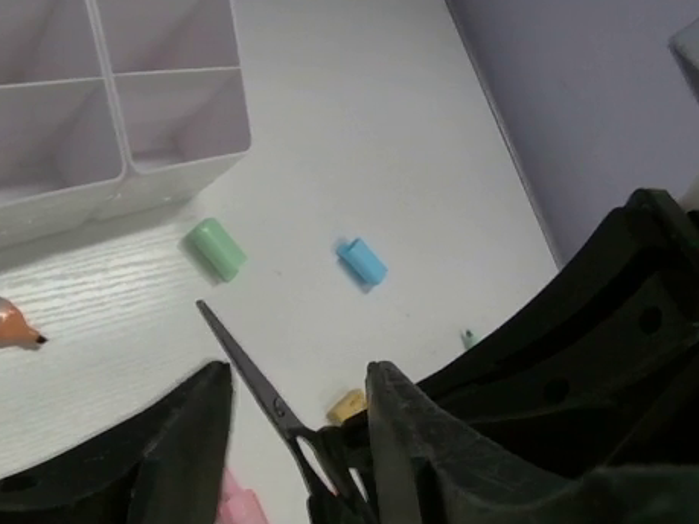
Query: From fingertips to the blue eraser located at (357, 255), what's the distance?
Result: The blue eraser located at (357, 255) is 35.6 cm away.
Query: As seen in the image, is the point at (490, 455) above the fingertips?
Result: No.
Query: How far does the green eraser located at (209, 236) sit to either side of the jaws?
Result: Should be 6.9 cm to the left.
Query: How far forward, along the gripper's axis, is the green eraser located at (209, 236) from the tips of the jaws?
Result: That'd be 21.3 cm.
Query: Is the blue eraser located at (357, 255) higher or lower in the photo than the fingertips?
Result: The blue eraser located at (357, 255) is higher in the photo.
